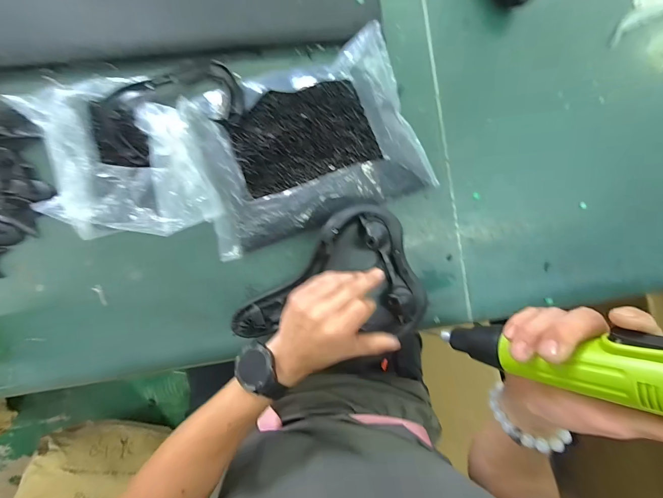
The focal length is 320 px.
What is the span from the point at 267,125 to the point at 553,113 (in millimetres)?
444

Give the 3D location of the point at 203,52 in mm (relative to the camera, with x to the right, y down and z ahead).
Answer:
(-184, -283, 454)

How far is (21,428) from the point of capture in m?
1.083

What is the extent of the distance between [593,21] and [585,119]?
0.147 m

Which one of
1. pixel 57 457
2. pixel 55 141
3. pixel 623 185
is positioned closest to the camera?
pixel 55 141

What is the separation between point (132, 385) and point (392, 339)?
45.71 inches

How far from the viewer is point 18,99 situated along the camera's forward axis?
41.0cm

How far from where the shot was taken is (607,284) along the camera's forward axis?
0.482m

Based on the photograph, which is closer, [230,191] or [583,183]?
[230,191]

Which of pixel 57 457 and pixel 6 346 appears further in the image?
pixel 57 457

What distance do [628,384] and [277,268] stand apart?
1.227ft

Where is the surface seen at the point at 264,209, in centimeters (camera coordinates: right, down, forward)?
(-9.1, -5.4, 42.9)

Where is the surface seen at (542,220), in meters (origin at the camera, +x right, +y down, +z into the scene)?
(0.318, -0.042, 0.475)

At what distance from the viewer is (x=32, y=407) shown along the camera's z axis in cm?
110.8

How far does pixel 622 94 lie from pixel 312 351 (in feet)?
1.896

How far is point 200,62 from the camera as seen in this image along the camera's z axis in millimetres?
451

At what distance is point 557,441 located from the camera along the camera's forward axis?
0.958 feet

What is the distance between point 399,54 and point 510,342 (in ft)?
1.351

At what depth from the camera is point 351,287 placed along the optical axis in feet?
1.125

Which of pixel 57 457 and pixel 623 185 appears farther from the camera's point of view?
pixel 57 457

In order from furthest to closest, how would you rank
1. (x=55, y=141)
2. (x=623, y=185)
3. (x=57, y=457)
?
1. (x=57, y=457)
2. (x=623, y=185)
3. (x=55, y=141)

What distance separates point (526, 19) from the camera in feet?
1.656

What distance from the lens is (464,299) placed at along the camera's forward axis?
18.10 inches
